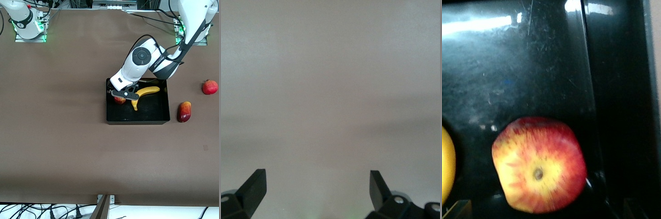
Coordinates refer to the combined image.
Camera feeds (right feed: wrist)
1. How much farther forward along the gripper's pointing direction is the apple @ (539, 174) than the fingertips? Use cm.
1.4 cm
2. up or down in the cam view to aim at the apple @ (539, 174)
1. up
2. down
1. up
